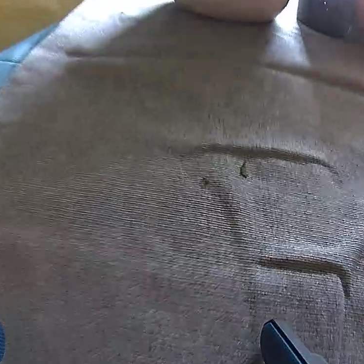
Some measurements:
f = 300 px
How far does the camera sit from the grey-clothed table at [132, 242] in metres?
0.140
The cloth at [243, 169]: how much farther than point [136, 267] in metres?
0.041
How far away from the viewer does point [244, 95] sit in metres?
0.220
is point [45, 61] nearer to camera compared to point [303, 167]
No
